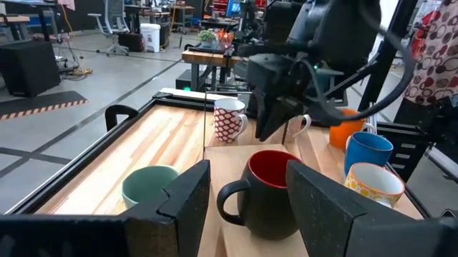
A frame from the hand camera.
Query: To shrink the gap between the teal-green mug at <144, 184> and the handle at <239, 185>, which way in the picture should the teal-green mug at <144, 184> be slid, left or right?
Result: right
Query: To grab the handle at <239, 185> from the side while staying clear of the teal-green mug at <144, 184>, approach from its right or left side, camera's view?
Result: right
